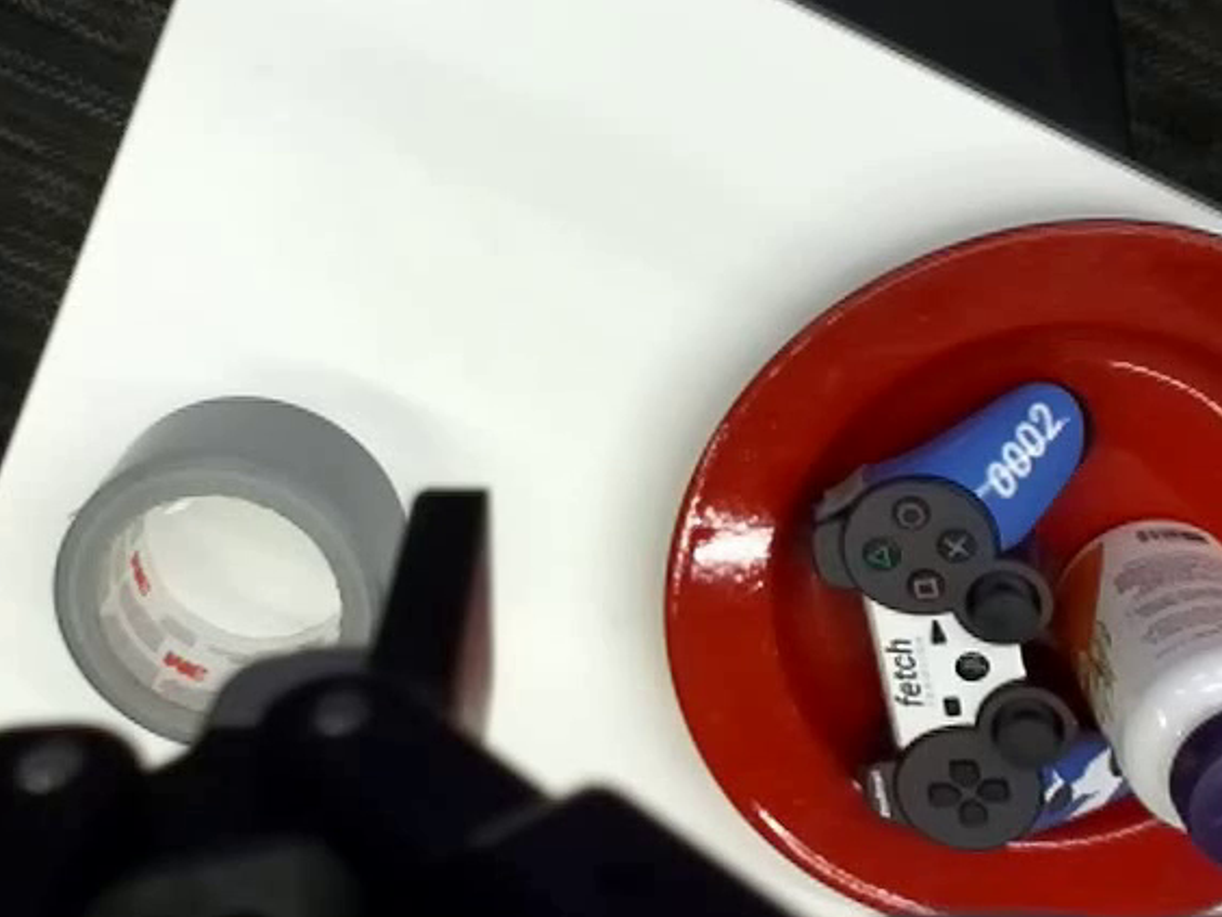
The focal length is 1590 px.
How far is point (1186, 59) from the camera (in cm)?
127.6
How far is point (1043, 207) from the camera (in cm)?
49.8
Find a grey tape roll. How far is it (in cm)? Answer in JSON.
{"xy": [248, 449], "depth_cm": 48.9}
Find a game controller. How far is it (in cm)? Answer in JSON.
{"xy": [921, 525], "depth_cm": 48.3}
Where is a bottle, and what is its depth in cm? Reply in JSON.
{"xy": [1218, 709], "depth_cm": 44.9}
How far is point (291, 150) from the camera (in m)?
0.493
